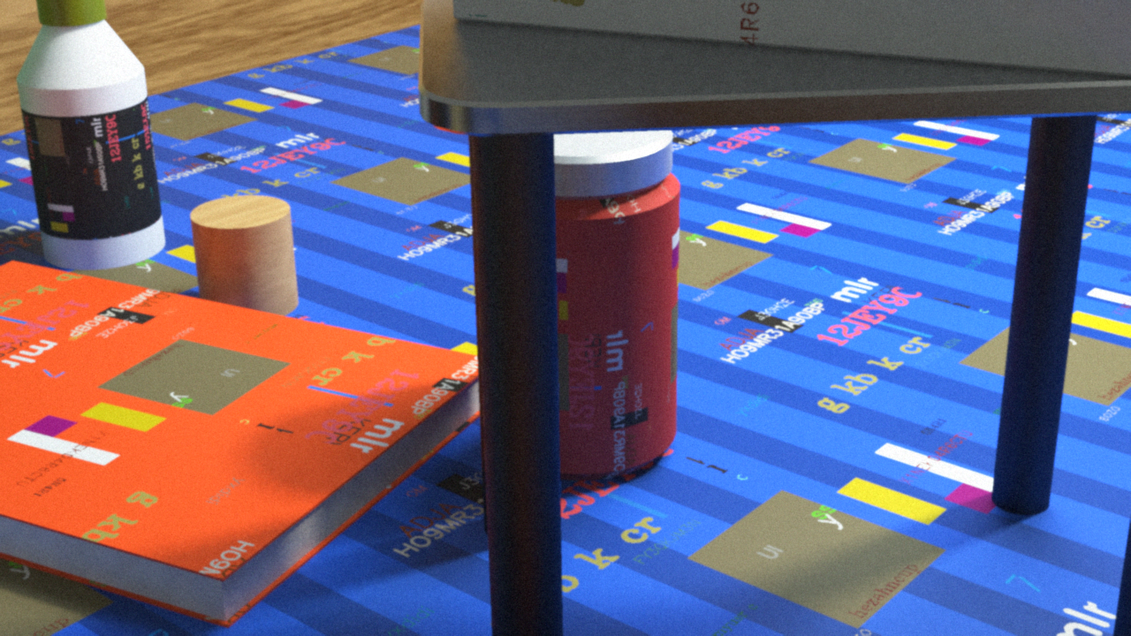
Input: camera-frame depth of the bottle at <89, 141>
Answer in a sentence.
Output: That's 72.8 cm.
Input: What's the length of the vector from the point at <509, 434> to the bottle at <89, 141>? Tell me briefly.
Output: Just about 40.8 cm.
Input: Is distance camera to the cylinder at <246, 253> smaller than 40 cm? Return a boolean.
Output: false
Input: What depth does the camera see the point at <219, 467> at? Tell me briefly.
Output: Maybe 53.6 cm.
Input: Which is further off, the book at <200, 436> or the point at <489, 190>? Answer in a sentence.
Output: I think the book at <200, 436>.
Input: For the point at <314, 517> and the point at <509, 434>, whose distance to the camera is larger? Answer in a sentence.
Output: My answer is the point at <314, 517>.
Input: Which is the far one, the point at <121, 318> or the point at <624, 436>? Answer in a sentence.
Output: The point at <121, 318> is farther.
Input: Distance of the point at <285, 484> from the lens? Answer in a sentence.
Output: The point at <285, 484> sits about 52.5 cm away.
